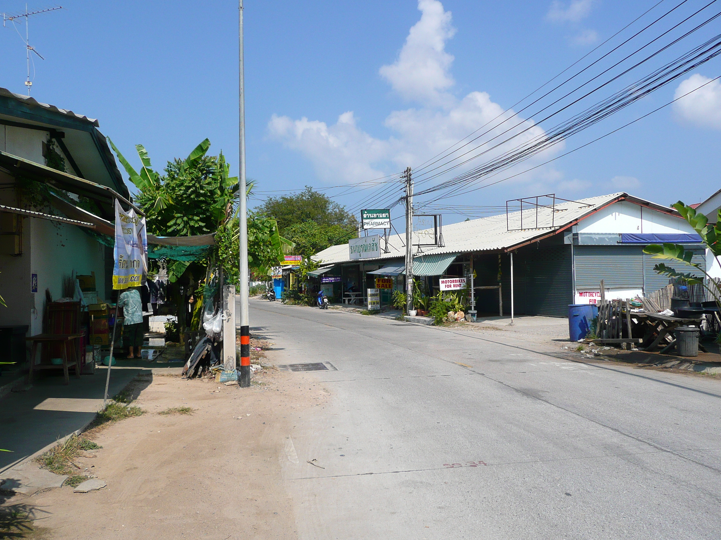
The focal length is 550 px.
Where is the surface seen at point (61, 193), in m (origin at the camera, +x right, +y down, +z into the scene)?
(-5.65, -1.44, 10.33)

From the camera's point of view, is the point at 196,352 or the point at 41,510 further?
the point at 196,352

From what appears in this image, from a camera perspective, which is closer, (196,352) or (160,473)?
(160,473)

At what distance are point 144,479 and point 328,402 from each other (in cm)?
375

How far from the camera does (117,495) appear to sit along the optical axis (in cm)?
497

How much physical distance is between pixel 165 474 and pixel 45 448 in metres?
1.46

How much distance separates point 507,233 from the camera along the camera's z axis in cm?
2620

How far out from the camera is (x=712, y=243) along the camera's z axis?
39.3 feet

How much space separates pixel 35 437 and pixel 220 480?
2513 mm

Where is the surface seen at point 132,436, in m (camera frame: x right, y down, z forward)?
(-2.86, 2.09, 6.87)

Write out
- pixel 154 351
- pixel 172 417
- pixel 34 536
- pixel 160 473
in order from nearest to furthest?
pixel 34 536, pixel 160 473, pixel 172 417, pixel 154 351

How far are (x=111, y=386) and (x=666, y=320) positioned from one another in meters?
12.2

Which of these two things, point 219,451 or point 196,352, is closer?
point 219,451

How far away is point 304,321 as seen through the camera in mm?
25339

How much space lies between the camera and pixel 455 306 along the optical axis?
24.4 metres

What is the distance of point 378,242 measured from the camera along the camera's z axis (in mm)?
33471

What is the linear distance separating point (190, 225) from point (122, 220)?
520 cm

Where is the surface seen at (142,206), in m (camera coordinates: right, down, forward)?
(-5.24, -1.53, 13.14)

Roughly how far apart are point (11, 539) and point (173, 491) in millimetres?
1334

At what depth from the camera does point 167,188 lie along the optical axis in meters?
12.8

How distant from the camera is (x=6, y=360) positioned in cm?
921

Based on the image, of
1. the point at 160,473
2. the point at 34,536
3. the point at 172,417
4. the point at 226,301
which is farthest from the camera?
the point at 226,301

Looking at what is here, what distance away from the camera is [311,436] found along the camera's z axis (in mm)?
6886
